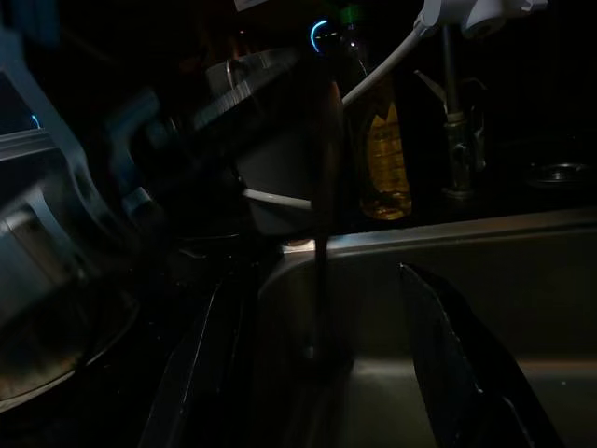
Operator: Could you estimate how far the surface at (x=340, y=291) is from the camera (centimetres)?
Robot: 48.9 cm.
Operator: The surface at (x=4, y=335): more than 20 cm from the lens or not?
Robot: Yes.
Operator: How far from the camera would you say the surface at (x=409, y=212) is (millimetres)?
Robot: 477 mm.
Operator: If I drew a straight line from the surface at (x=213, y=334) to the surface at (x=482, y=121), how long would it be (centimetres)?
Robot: 43.4 cm.
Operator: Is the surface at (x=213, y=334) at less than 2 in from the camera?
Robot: No.
